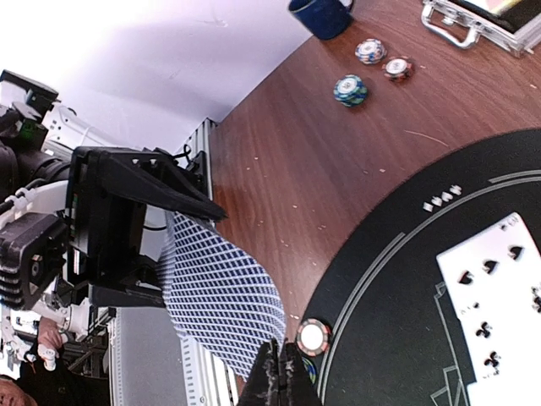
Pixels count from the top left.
Q: What's the camera depth reading for point x=379, y=389 in meters? Roughly is fine. Answer in JSON.
A: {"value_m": 0.21}
Q: What's the camera depth reading for point x=261, y=315 in meters? Roughly is fine. Answer in JSON.
A: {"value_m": 0.11}
Q: What's the camera depth reading for point x=135, y=190 in meters? Roughly is fine. Answer in JSON.
A: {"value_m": 0.15}
Q: What's the camera depth reading for point x=279, y=36 in meters? Roughly is fine. Answer in JSON.
A: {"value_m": 0.56}
Q: What's the camera depth reading for point x=57, y=226 in meters? Roughly is fine. Answer in JSON.
A: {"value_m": 0.12}
